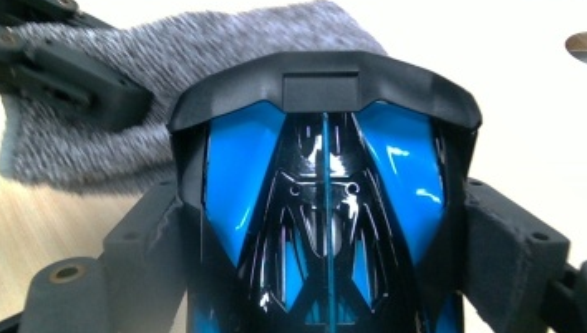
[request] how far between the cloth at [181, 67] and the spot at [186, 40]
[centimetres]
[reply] approx 0.9 cm
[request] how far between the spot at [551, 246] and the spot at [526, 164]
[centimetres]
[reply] approx 18.0 cm
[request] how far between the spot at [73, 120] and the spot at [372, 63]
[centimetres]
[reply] approx 10.9 cm
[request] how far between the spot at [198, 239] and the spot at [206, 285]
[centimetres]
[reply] approx 1.0 cm
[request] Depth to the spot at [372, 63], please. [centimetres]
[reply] 7.6 cm.
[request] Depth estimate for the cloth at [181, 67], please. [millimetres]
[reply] I'd say 128 mm.
